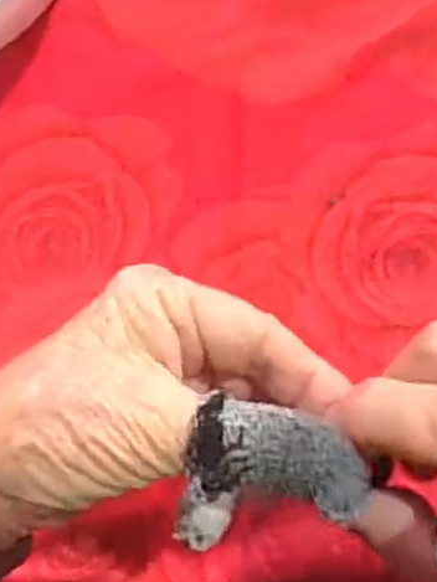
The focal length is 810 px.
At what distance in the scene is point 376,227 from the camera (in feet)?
1.106

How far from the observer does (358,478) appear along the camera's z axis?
0.214 m

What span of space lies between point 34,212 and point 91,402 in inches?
5.09

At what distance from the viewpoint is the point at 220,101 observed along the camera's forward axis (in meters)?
0.336

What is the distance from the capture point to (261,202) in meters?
0.334

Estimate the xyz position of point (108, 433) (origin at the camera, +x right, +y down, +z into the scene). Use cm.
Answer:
(-3.0, 3.9, 22.2)

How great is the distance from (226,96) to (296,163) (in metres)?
0.040

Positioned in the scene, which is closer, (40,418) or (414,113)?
(40,418)

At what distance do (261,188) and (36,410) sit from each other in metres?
0.150

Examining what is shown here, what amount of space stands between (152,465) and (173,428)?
12 millimetres

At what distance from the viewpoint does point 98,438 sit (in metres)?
0.222

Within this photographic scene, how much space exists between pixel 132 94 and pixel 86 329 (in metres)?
0.131

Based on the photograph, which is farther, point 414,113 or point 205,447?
point 414,113

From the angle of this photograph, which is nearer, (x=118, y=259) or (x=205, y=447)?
(x=205, y=447)

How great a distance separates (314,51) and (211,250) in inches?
3.68

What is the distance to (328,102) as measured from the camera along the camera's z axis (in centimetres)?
33.5

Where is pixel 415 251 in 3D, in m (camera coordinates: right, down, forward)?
(0.079, -0.017, 0.336)

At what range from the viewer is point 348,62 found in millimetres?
335

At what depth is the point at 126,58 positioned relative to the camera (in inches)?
13.13

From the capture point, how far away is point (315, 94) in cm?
33.5

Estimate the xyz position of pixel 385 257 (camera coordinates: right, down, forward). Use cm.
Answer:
(6.7, -1.4, 33.6)
